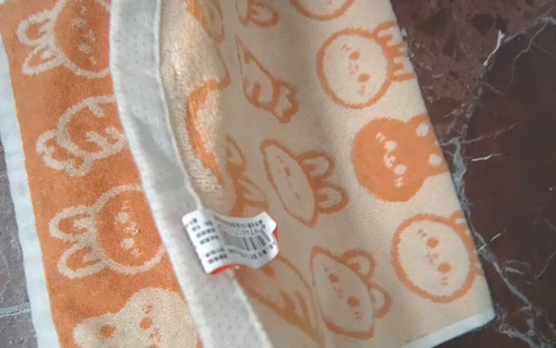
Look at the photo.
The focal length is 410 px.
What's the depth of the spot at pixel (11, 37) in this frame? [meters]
0.26 m

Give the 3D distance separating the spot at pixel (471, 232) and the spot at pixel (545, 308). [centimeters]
6 cm

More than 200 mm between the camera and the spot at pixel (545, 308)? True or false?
true

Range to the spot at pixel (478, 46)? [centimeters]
29 cm

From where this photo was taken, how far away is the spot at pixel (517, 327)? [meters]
0.24 m

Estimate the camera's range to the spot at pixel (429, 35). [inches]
11 in

